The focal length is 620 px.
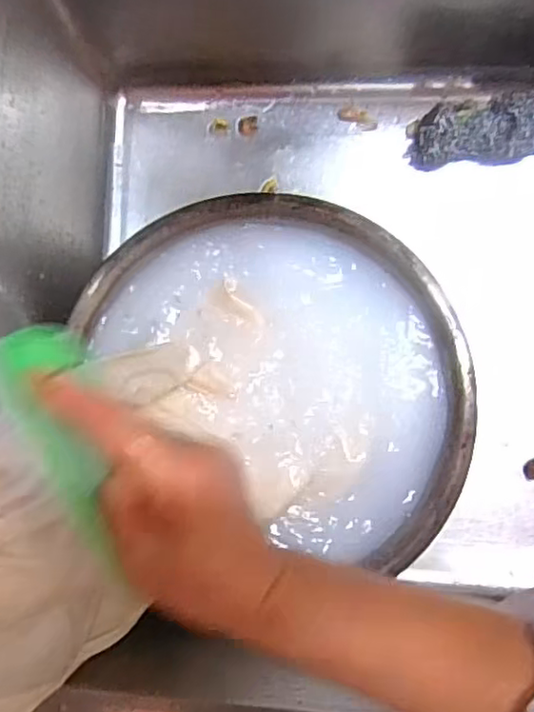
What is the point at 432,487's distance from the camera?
19.73 inches

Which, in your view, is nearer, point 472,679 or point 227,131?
point 472,679

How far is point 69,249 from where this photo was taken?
0.568 m

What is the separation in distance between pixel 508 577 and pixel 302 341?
30.8cm

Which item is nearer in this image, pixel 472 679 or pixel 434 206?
pixel 472 679

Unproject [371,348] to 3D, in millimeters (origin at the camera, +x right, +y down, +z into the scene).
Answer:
(88, -6, 524)

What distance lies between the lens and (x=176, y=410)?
53.6 centimetres

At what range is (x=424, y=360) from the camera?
515 millimetres

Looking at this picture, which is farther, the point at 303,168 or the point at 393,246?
the point at 303,168

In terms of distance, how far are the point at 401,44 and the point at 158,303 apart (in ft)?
1.051

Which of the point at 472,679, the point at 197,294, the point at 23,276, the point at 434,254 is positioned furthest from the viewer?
the point at 434,254

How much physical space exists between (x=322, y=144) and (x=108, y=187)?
0.221 metres

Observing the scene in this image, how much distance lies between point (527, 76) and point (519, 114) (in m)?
0.056

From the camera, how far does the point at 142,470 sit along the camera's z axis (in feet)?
0.833

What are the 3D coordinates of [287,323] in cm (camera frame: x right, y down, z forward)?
(1.8, -2.8, 54.0)

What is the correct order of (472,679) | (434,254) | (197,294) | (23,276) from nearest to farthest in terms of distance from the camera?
(472,679) → (23,276) → (197,294) → (434,254)

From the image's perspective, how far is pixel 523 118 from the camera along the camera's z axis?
0.580 meters

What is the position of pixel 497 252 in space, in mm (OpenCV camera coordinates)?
(227, -101, 620)

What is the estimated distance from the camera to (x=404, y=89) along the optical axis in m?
0.626

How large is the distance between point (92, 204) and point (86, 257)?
0.193 feet

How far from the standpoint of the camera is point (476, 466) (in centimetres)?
60.6

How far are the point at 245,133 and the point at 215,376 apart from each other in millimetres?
274

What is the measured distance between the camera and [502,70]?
62.0cm
